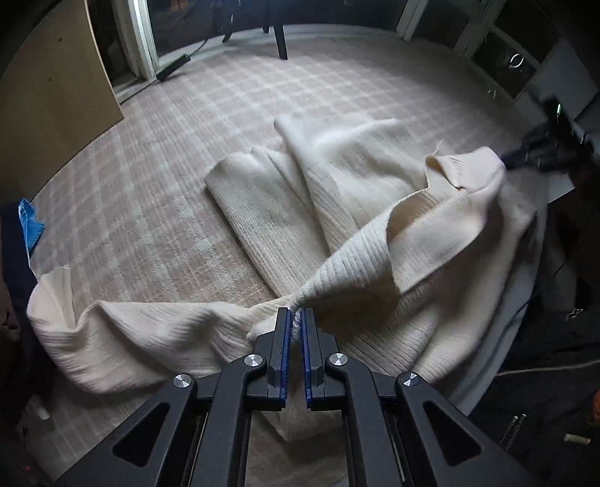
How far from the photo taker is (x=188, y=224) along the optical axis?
0.573ft

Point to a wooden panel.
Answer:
(49,93)

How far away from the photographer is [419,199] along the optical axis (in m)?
0.169

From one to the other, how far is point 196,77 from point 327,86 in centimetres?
19.2

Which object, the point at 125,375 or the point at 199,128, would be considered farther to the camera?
the point at 199,128

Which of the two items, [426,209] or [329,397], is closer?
[329,397]

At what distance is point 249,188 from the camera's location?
0.618ft

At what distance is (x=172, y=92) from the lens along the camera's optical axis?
9.01 inches

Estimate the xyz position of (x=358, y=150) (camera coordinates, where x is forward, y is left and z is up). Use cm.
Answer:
(21.6, -6.2, 10.7)

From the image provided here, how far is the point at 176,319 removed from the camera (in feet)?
0.509

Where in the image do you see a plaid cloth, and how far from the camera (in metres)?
(157, 157), 0.192 metres

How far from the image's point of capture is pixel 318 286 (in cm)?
12.5

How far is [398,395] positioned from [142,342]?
17.8 centimetres

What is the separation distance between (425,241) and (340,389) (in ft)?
0.422

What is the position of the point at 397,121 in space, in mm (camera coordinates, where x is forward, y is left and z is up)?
(240, -125, 167)

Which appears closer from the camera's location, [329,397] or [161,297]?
[329,397]

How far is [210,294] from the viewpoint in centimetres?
16.1

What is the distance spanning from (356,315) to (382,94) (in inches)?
12.46

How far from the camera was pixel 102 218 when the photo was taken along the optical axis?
16.6 centimetres

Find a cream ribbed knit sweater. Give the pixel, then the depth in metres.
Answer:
(337, 209), 0.187 metres
